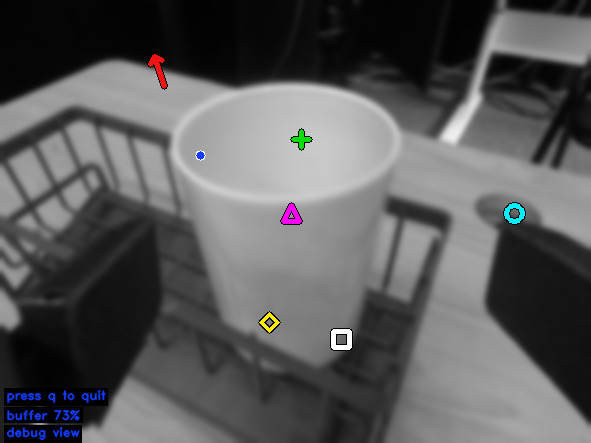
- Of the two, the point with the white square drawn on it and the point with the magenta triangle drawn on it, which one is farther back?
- the point with the white square drawn on it
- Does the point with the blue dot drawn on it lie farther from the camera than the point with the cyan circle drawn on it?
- no
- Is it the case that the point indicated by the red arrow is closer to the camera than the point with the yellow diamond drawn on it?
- no
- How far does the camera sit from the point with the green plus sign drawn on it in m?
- roughly 0.162 m
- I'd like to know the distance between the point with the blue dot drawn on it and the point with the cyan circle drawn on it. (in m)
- roughly 0.301 m
